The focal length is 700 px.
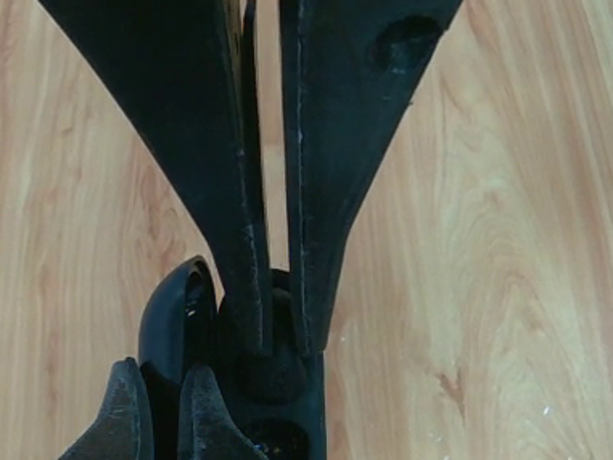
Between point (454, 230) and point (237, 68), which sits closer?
point (237, 68)

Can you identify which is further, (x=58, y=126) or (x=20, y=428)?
(x=58, y=126)

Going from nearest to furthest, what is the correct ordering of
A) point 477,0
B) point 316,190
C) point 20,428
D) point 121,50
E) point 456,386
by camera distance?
point 121,50 < point 316,190 < point 456,386 < point 20,428 < point 477,0

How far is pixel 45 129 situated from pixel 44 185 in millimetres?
48

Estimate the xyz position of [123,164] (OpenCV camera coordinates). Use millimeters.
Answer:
(-126, -45, 471)

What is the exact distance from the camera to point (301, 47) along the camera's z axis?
0.09 m

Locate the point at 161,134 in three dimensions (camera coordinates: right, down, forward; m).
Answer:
(-0.020, -0.013, 0.094)

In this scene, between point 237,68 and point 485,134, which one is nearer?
point 237,68

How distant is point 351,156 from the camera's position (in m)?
0.10

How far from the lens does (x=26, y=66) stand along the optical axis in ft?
1.73

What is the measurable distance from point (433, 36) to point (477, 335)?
0.32 m

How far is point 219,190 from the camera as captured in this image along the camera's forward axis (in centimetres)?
10.6

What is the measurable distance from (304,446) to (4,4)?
53.6 cm

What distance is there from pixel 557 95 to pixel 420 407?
19.6cm

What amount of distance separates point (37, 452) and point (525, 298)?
0.966ft

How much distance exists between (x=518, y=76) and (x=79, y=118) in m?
0.29

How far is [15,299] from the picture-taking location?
0.45 m

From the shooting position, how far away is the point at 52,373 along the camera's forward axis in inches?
16.45

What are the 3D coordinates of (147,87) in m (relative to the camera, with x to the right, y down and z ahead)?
(-0.020, -0.018, 0.086)

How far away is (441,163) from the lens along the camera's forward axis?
1.411 feet

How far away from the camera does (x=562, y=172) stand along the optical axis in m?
0.41

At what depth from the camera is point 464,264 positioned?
1.323 feet

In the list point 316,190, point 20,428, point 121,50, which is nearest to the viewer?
point 121,50
